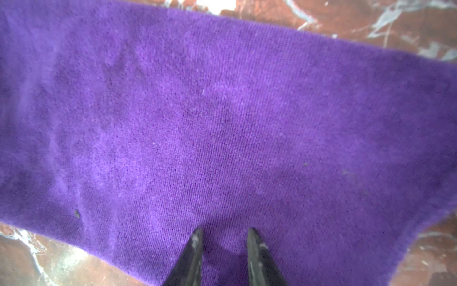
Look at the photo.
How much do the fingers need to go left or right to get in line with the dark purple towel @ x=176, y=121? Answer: Should be 24mm to the left.
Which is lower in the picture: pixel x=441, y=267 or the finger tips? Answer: In the picture, pixel x=441, y=267 appears lower than the finger tips.
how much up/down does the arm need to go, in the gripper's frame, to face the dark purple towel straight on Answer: Nudge it 58mm up.
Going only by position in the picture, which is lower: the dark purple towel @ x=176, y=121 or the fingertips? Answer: The fingertips are lower in the picture.
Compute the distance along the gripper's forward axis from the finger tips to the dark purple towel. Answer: Something like 24mm.
